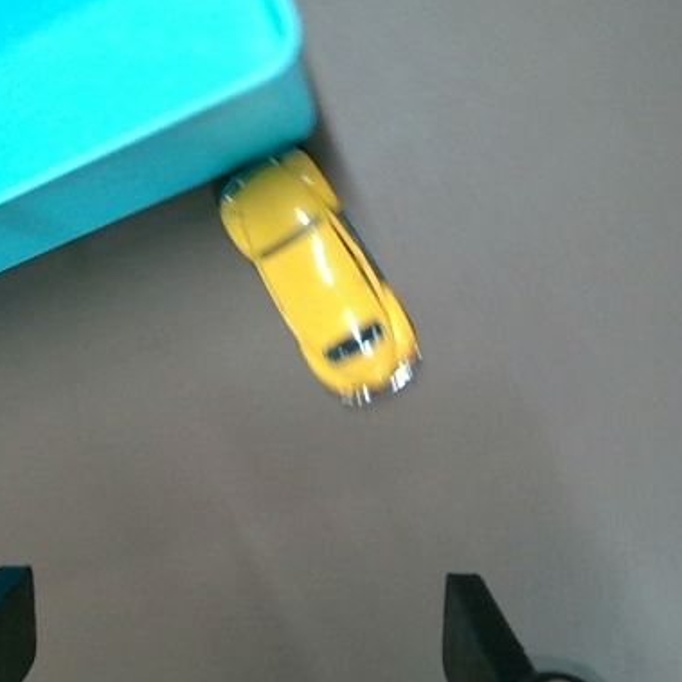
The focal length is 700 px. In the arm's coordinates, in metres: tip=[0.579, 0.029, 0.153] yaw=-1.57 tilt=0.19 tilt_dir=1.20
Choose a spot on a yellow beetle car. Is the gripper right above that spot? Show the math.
Yellow beetle car: pixel (281, 213)
Where the gripper would land: (324, 476)
Error right in the picture ≈ -0.013 m
Error up in the picture ≈ 0.117 m
Picture right, in the arm's axes = (cos(yaw), sin(yaw)) = (cos(-1.57), sin(-1.57)) = (0.001, -1.000)
Picture up, in the arm's axes = (-sin(yaw), cos(yaw)) = (1.000, 0.001)
Move = error right × picture right + error up × picture up = -0.013 × (0.001, -1.000) + 0.117 × (1.000, 0.001) = (0.117, 0.013) m
Target = tip + move = (0.579, 0.029) + (0.117, 0.013) = (0.696, 0.042) m
Length of the move = √(0.117² + 0.013²) = 0.118 m
Lined up (within 0.02 m)? 0.118 ≥ 0.02, so no
